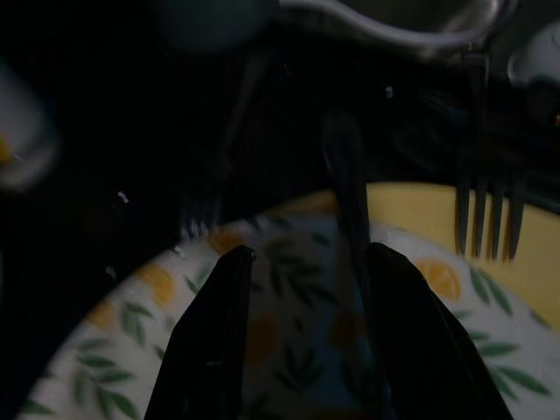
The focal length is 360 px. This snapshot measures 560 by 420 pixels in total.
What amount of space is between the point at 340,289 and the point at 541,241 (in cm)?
7.5

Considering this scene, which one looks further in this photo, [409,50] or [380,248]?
[409,50]

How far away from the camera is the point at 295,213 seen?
0.471ft

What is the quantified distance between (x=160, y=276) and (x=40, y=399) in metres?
0.06

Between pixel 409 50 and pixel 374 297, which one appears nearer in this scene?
pixel 374 297

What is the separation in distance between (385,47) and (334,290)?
6.92 inches

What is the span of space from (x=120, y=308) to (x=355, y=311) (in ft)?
0.28

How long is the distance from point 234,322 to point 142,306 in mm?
69

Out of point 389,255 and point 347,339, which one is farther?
point 347,339

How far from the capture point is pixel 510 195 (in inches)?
5.45

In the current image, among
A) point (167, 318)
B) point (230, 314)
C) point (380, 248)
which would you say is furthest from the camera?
point (167, 318)

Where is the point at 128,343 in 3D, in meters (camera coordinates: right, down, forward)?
(-0.055, 0.049, 0.126)

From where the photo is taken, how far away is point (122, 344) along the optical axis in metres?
0.13

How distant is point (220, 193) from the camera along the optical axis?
0.19 m

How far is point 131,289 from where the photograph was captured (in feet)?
0.45

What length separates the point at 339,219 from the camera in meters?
0.14

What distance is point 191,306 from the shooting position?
8.1cm

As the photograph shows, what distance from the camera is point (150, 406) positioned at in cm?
6.2

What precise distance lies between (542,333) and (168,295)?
5.04 inches

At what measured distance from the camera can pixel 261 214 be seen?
0.529 feet

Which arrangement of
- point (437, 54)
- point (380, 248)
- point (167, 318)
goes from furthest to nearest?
1. point (437, 54)
2. point (167, 318)
3. point (380, 248)

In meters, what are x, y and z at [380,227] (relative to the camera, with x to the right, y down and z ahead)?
(0.038, 0.008, 0.137)

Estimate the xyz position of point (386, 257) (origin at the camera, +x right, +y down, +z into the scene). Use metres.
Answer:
(0.028, 0.013, 0.094)
